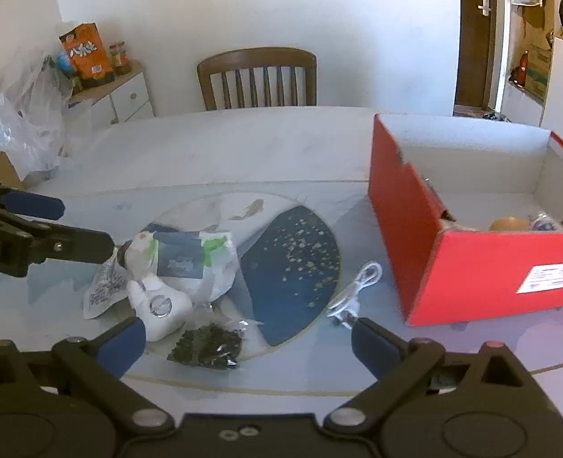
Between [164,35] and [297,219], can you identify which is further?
[164,35]

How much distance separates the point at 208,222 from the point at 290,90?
100.0 cm

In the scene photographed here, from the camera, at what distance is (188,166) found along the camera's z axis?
1.685ft

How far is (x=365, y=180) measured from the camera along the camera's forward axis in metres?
0.45

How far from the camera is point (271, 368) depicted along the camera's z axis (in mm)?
250

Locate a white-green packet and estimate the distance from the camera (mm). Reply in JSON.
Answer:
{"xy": [190, 259], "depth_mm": 300}

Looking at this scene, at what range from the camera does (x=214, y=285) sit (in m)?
0.29

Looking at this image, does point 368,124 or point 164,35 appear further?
point 164,35

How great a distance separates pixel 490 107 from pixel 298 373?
10.764 ft

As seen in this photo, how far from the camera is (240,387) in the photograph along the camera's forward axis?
0.24 m

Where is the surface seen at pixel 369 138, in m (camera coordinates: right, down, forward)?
(0.153, -0.155, 0.549)

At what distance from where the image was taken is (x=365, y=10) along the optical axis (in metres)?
1.03

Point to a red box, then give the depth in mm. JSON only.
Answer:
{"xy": [483, 277], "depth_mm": 225}

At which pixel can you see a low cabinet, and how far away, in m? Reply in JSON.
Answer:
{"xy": [109, 102], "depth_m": 0.976}

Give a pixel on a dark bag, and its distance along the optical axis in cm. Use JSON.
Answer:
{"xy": [208, 343], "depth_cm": 25.5}

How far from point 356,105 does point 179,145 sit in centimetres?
94.0

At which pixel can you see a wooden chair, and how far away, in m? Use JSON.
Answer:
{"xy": [257, 58], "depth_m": 1.151}

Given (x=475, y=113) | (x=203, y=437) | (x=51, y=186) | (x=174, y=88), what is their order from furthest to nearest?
(x=475, y=113), (x=174, y=88), (x=51, y=186), (x=203, y=437)

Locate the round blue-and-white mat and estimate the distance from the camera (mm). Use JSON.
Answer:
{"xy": [289, 268], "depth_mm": 335}

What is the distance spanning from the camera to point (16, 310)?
0.30 metres

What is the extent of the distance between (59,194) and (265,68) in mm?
956

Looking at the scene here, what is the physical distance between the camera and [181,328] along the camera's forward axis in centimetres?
27.7

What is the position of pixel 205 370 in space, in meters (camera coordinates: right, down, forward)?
(-0.060, 0.115, 0.249)
